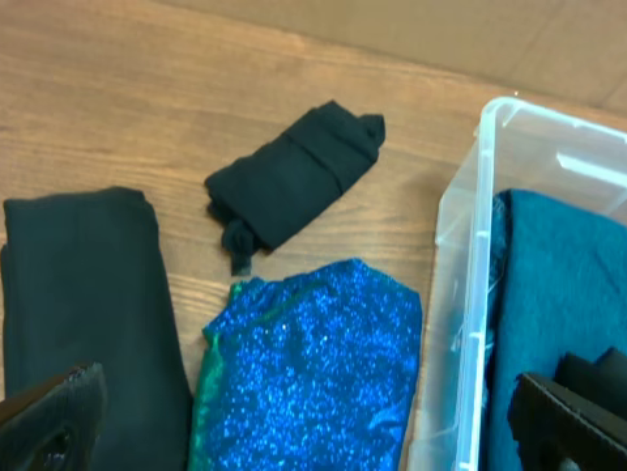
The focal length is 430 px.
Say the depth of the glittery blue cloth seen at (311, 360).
32.3 cm
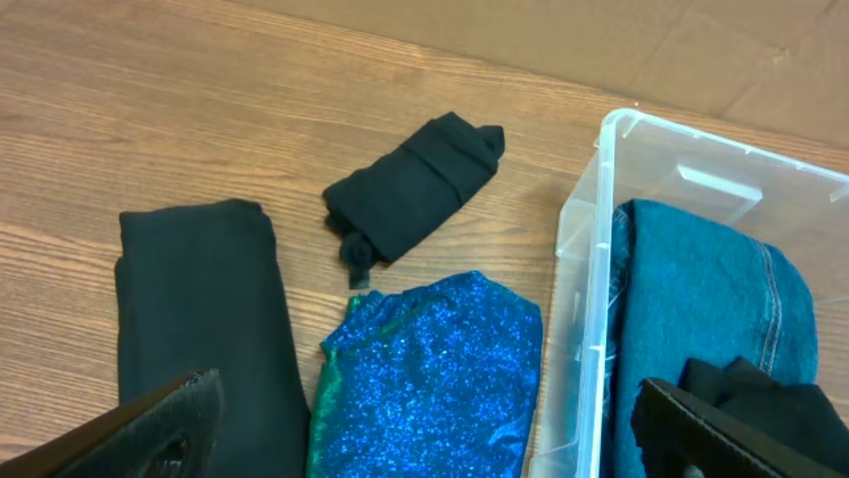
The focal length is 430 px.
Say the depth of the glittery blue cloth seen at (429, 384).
32.0 cm
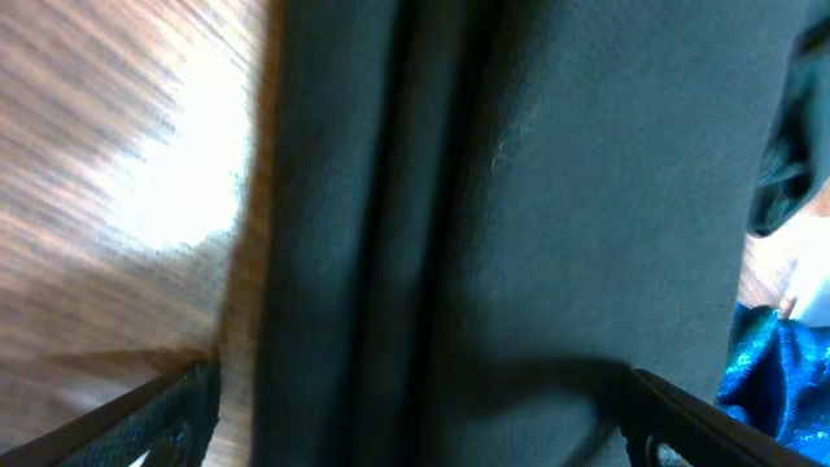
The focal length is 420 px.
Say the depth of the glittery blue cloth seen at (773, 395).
16.8 cm
